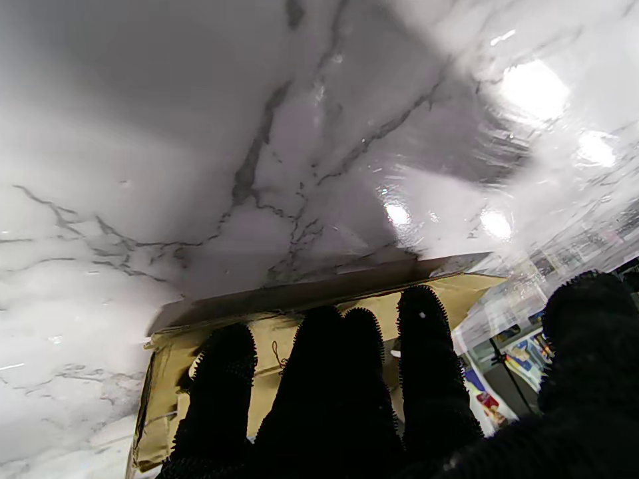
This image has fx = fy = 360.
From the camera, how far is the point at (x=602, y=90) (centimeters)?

10.7 centimeters

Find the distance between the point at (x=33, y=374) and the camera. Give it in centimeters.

12.3 centimeters

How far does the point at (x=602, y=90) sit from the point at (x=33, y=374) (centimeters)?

20.2 centimeters

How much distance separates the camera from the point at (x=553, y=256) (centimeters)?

30.6 centimeters

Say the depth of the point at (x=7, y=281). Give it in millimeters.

84 millimeters

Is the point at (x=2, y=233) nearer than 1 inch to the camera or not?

No

